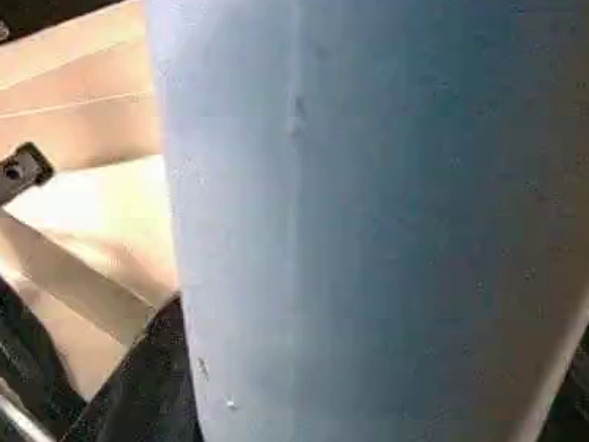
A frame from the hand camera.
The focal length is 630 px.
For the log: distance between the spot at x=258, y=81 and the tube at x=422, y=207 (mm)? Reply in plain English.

Going straight from the spot at x=258, y=81 to the tube at x=422, y=207 covers 15 mm.

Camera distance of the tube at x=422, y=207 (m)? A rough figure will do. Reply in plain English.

The estimated depth of the tube at x=422, y=207 from the camera is 0.05 m.

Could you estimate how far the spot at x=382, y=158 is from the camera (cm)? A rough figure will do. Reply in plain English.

In camera coordinates, the spot at x=382, y=158 has a depth of 4 cm.

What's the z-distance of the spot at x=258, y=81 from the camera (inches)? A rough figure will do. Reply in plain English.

The spot at x=258, y=81 has a depth from the camera of 2 in.

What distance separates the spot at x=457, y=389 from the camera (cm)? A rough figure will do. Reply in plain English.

From the viewpoint of this photo, the spot at x=457, y=389 is 5 cm away.

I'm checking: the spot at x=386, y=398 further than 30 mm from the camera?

yes

